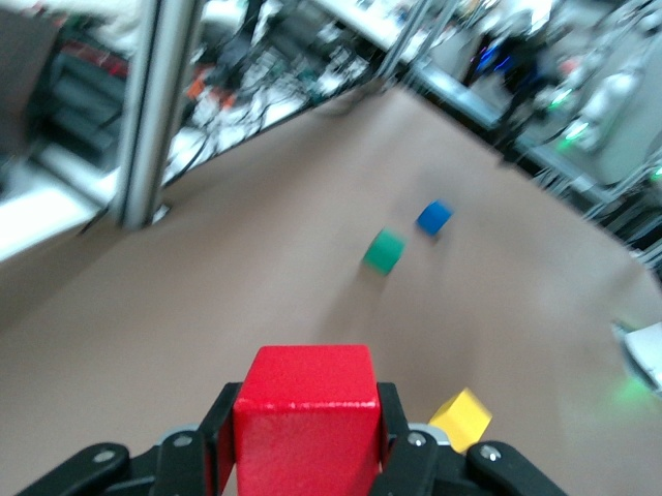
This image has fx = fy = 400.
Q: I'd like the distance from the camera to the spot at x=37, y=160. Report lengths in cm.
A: ~53.7cm
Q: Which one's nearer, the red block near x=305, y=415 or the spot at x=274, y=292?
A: The red block near x=305, y=415
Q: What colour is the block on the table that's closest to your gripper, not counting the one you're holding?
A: The block is yellow.
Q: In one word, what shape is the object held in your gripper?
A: Cube
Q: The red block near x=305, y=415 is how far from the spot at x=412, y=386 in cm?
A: ~47.1cm
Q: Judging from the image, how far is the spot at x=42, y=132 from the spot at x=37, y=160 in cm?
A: ~5.6cm
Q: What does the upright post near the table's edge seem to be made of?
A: Shiny metal
